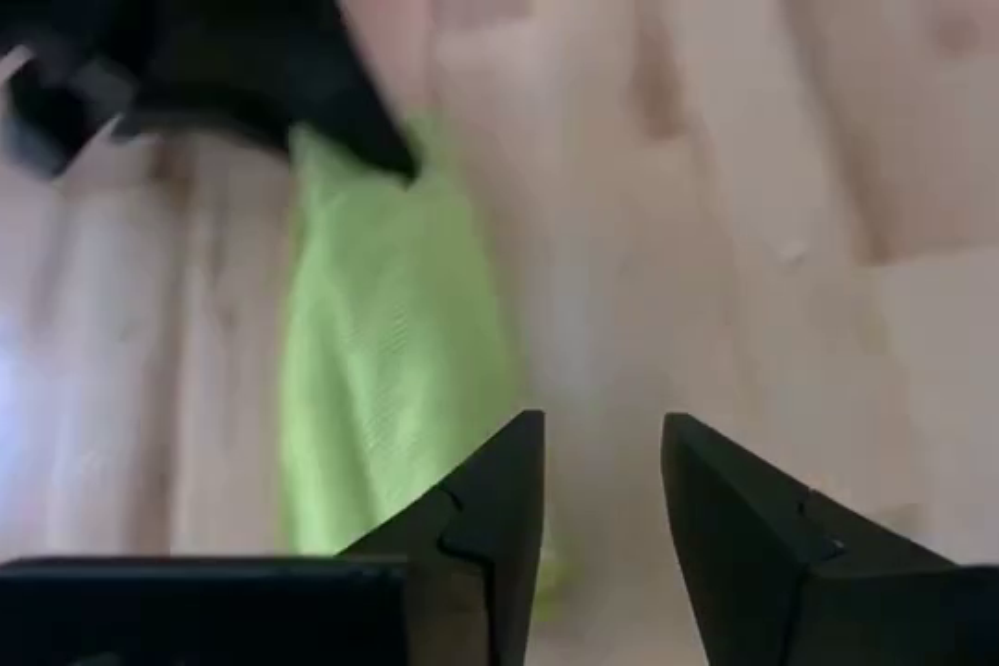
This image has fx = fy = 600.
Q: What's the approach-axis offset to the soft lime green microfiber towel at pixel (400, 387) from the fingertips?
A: 61 millimetres
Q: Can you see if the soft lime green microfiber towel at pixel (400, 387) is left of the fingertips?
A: Yes
